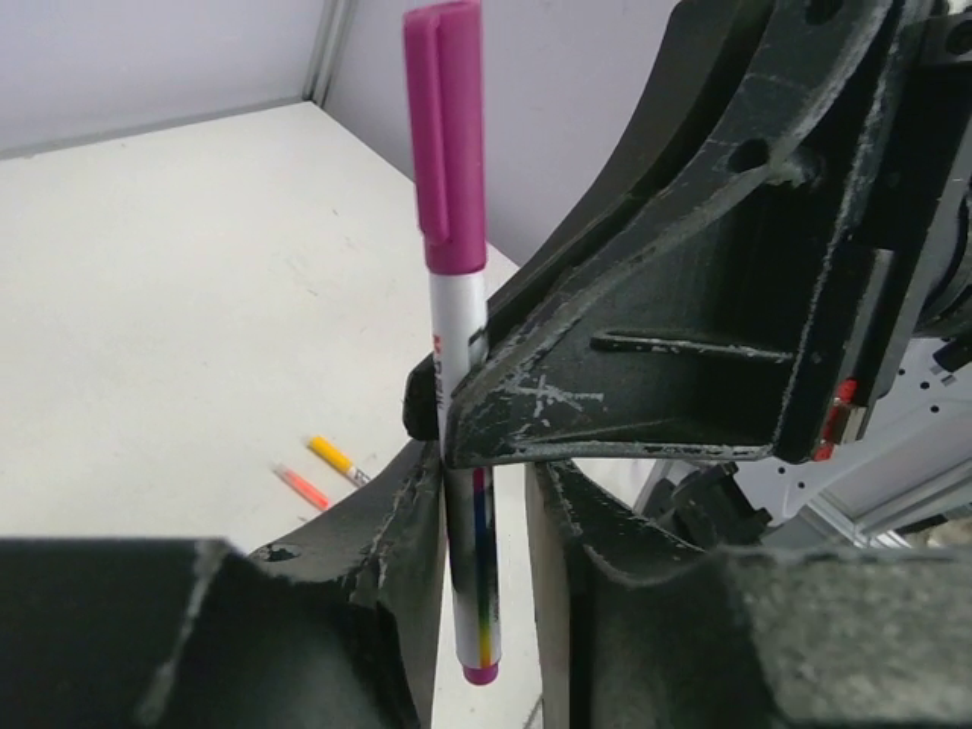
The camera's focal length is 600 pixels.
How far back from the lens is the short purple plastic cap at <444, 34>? Approximately 8.5 cm
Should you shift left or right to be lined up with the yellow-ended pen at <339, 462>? Left
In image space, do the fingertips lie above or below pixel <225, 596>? Above
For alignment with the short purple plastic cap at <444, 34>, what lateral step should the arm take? 0.6 cm left
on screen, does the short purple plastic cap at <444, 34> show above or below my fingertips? Above
